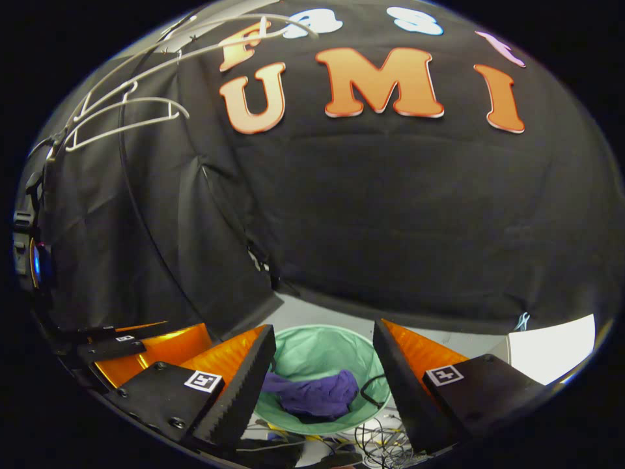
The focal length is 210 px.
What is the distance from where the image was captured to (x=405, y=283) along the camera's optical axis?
0.70m

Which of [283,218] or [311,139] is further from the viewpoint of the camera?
[283,218]

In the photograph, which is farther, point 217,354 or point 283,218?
point 283,218

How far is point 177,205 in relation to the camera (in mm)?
739

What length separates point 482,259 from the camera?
1.728 ft

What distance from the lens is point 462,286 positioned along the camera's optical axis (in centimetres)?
59.5

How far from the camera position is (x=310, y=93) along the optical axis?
0.51 m

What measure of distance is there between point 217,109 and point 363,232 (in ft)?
2.56

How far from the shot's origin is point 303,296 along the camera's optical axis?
3.107 feet

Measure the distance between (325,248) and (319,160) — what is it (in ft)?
1.16

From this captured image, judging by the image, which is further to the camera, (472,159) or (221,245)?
(221,245)

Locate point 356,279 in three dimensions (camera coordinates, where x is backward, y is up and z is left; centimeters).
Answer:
(-77.6, -19.6, -17.0)

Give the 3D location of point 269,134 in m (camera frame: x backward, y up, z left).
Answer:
(-0.629, 0.388, 0.150)

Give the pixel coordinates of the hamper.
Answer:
(326, 342)

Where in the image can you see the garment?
(313, 396)

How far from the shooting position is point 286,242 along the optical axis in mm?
836

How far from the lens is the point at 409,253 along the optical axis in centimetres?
64.0

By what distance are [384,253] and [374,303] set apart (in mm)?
284

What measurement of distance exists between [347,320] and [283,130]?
0.87 m
